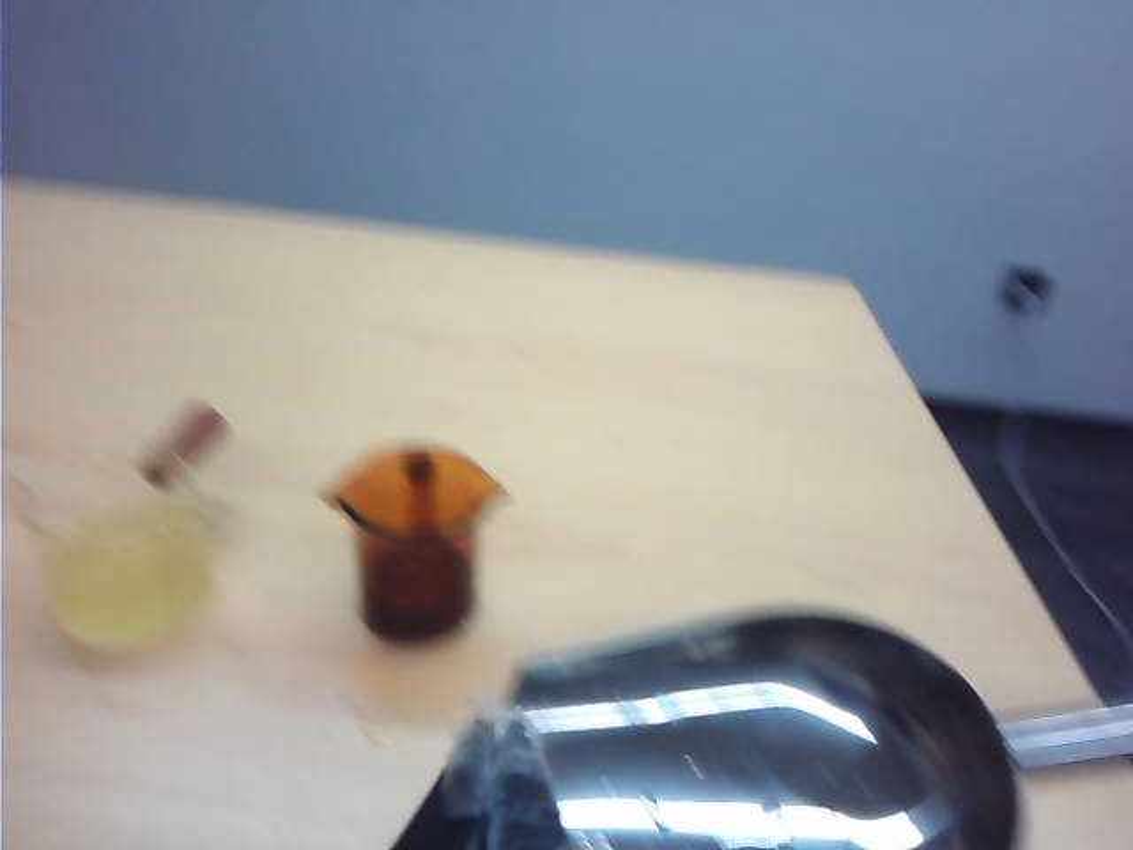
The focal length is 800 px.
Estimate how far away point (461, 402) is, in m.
0.490
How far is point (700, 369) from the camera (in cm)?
55.6
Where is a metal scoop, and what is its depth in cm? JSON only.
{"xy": [779, 742], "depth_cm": 29.2}
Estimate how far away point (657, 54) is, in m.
1.527
